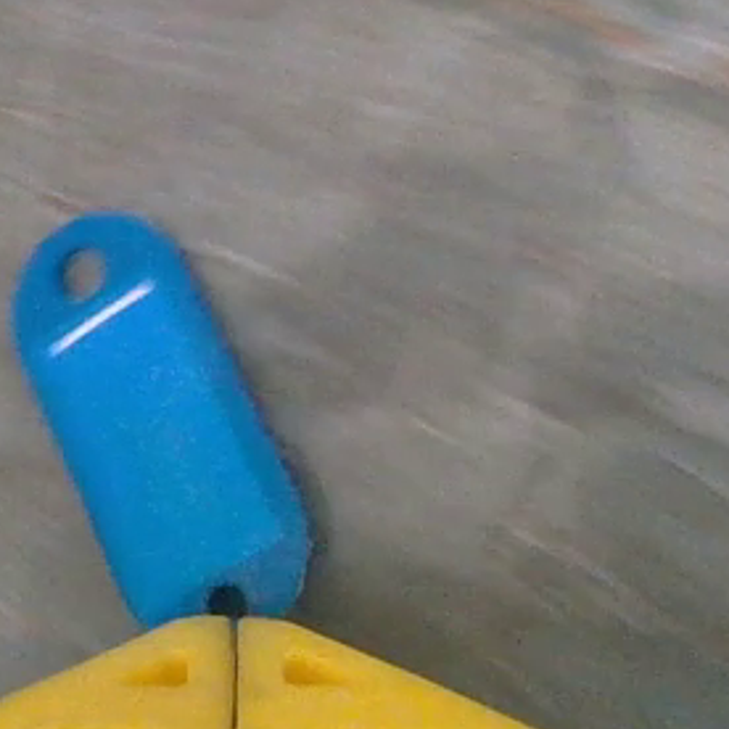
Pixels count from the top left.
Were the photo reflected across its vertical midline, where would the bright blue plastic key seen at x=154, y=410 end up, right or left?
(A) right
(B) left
A

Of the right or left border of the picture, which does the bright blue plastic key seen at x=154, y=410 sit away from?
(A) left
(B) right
B

